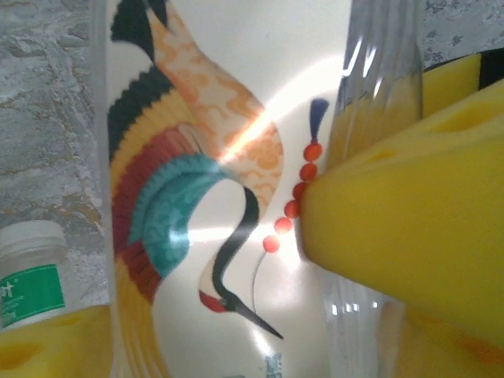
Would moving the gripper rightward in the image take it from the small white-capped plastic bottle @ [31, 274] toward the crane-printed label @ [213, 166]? yes
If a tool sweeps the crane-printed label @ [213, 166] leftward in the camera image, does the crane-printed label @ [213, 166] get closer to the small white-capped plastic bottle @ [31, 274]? yes
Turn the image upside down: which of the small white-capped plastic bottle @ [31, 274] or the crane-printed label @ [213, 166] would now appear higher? the small white-capped plastic bottle
